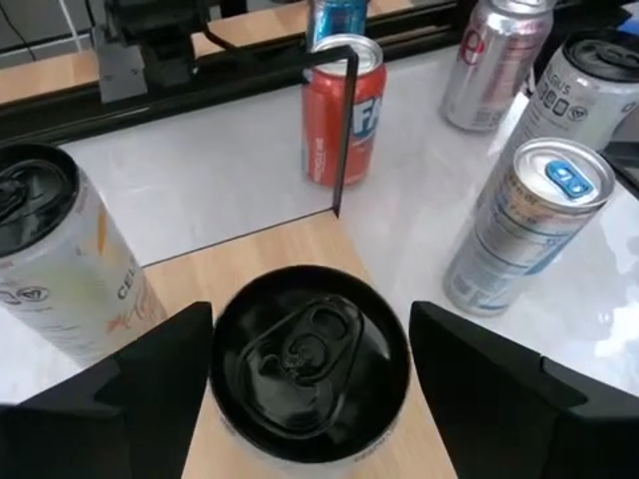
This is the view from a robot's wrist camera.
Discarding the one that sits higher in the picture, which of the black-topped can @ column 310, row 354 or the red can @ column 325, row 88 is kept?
the black-topped can

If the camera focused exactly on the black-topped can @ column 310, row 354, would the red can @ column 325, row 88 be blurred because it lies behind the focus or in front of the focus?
behind the focus

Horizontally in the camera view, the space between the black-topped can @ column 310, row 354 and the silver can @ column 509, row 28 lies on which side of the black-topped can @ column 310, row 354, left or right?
right

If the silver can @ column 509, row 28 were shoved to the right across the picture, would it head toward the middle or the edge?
the edge

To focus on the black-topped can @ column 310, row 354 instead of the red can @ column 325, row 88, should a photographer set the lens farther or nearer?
nearer

